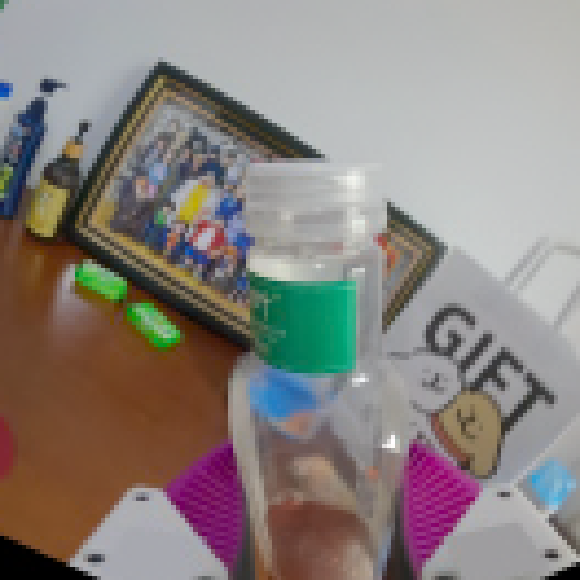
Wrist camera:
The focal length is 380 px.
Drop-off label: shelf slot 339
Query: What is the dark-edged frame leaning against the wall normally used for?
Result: Displaying a photo
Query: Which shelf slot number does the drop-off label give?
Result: The label gives shelf slot 339.
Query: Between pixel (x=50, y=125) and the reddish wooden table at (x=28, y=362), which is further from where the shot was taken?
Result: Pixel (x=50, y=125)
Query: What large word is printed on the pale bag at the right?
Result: GIFT
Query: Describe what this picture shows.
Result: A clear bottle with a green label is between the magenta parts of a gripper, with a framed group photo, a gift bag, pump bottles and two bright green items on a brown table behind it.
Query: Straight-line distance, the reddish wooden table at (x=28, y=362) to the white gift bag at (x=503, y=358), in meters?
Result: 0.570 meters
